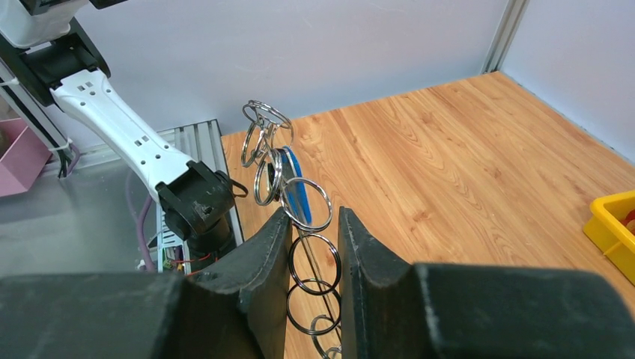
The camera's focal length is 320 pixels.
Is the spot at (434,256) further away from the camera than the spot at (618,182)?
No
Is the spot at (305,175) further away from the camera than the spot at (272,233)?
Yes
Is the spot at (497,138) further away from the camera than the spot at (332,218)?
Yes
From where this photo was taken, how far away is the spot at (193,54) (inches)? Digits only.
23.7
